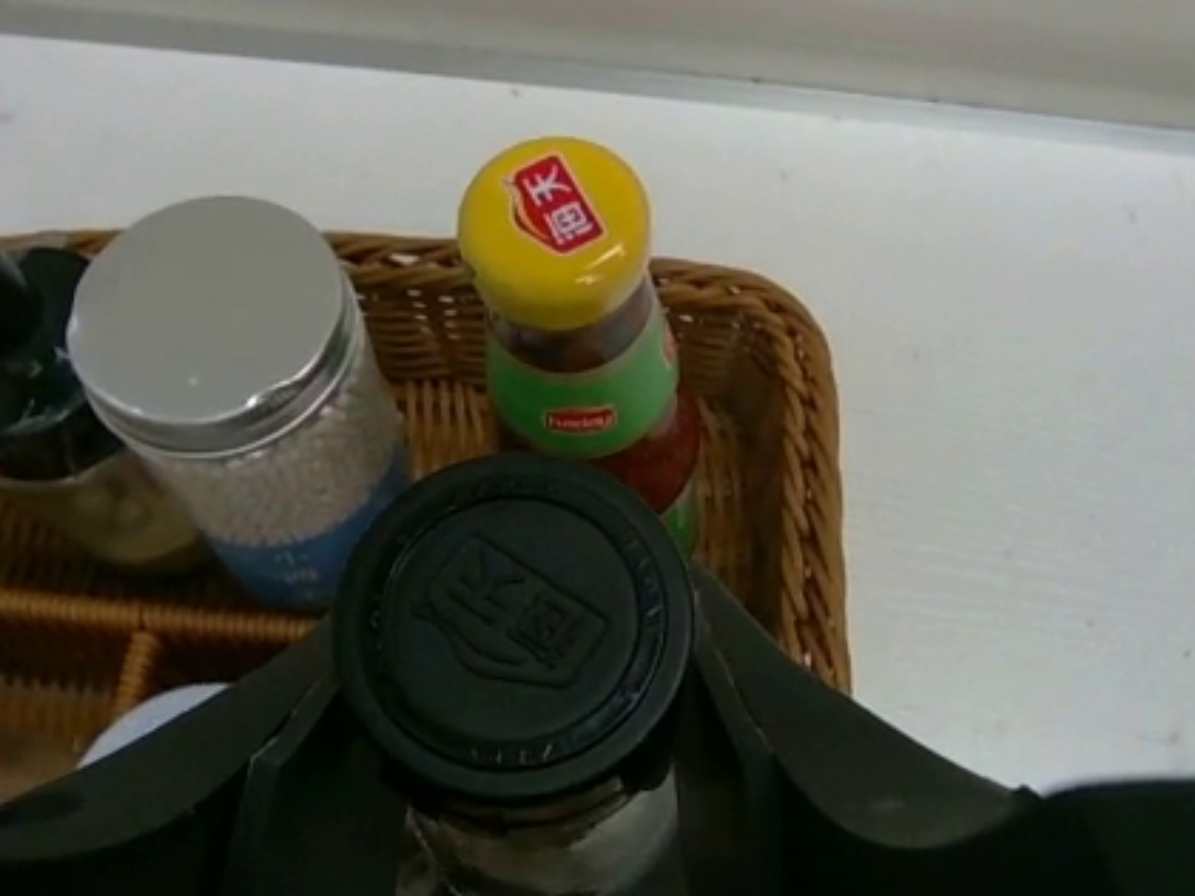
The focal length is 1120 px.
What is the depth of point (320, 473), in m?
0.252
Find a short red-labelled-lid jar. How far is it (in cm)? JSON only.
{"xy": [584, 374], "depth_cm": 20.9}
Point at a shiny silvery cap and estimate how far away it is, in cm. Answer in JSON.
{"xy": [211, 325], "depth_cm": 22.8}
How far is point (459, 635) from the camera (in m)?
0.104
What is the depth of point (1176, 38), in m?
0.449
